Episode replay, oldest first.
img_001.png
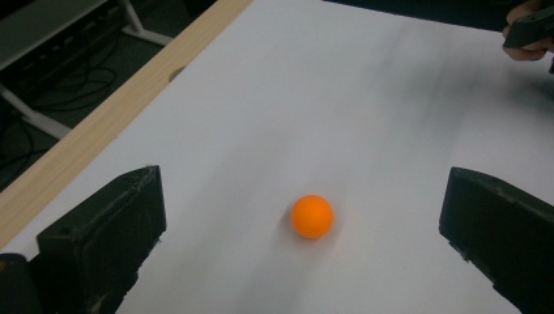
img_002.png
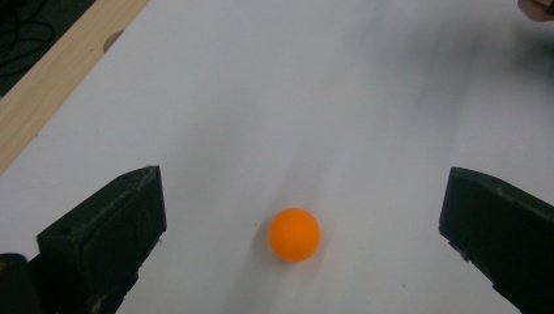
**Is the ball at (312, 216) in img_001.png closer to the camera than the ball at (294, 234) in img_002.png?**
No

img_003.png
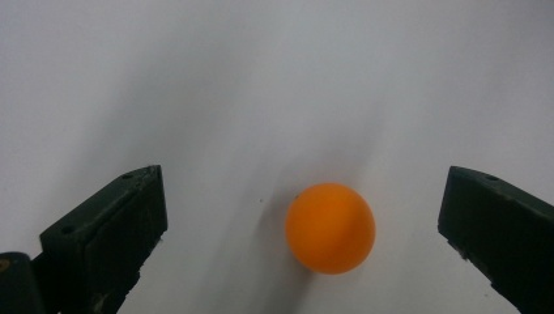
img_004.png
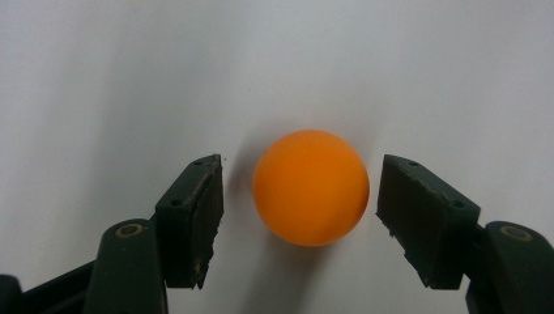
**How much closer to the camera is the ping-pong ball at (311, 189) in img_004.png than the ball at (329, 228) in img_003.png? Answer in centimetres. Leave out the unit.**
2.8

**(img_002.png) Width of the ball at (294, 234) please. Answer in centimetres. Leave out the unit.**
4.0

